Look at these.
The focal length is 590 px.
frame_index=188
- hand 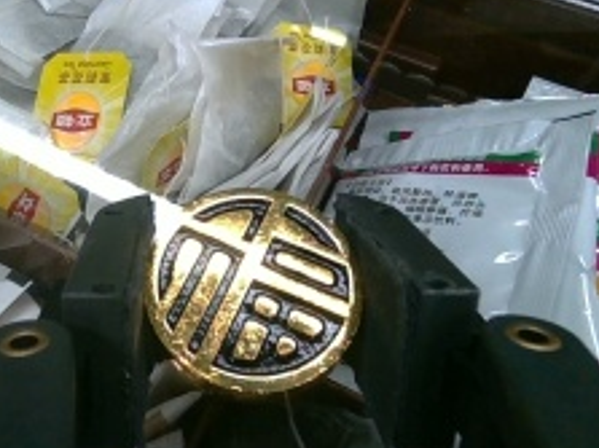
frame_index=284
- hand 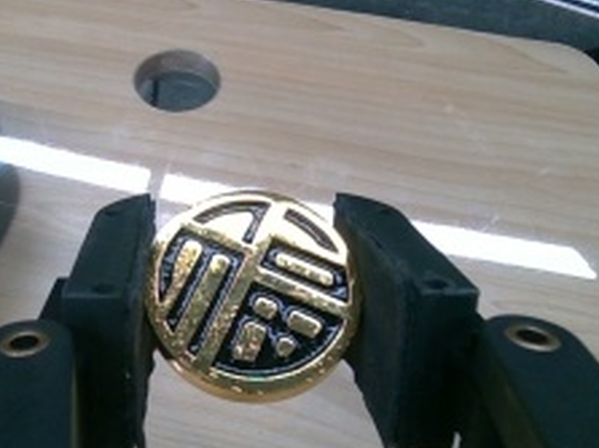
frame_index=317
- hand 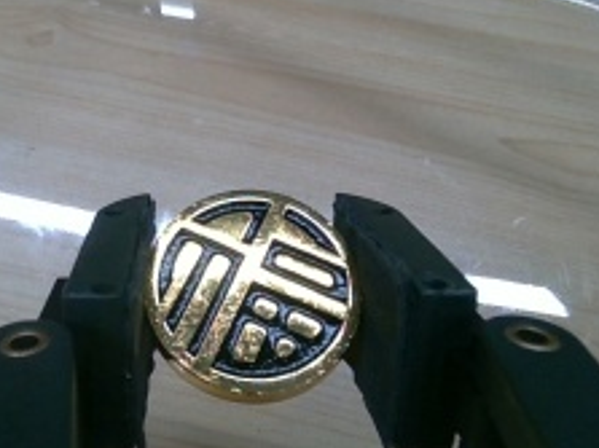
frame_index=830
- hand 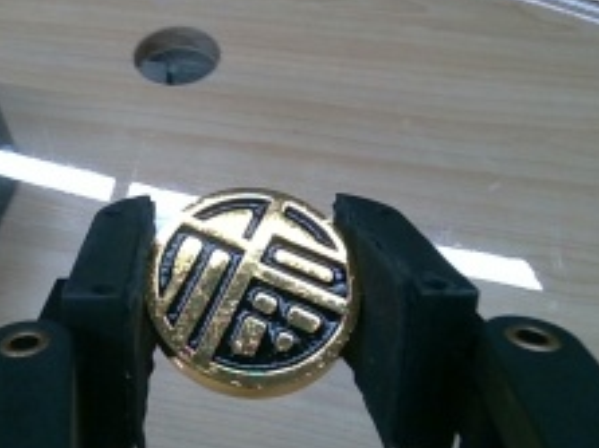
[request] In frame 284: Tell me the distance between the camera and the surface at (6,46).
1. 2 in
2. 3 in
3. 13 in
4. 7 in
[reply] 3
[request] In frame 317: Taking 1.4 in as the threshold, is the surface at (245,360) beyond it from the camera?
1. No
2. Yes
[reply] 2
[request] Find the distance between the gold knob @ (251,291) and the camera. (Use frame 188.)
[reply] 3 in
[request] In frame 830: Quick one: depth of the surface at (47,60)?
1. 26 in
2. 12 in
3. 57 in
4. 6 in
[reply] 2
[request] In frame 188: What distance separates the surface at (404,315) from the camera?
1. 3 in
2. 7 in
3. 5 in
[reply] 1
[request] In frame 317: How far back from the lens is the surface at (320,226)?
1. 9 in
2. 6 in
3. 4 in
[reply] 3
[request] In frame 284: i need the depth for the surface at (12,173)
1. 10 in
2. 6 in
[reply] 1
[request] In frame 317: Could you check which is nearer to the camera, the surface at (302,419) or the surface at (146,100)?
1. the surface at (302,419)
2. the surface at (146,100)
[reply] 1
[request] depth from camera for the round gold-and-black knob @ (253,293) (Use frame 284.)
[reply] 3 in
